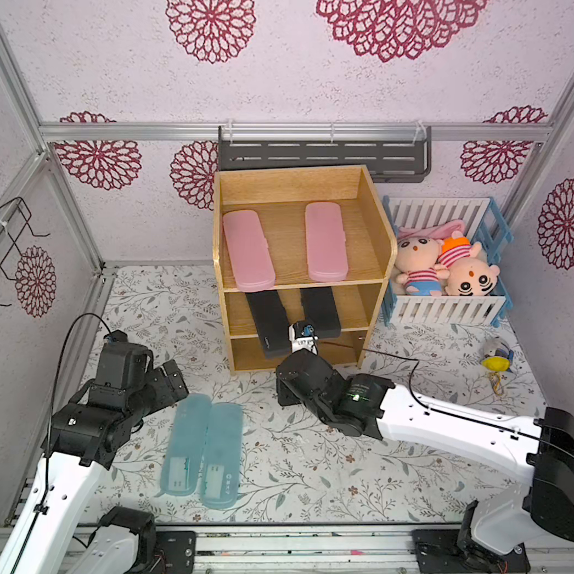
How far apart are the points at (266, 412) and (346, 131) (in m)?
0.67
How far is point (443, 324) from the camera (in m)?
1.09
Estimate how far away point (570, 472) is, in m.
0.42
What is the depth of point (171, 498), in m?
0.82
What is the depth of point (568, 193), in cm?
93.9
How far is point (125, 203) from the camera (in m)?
1.12
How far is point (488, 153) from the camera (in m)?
1.03
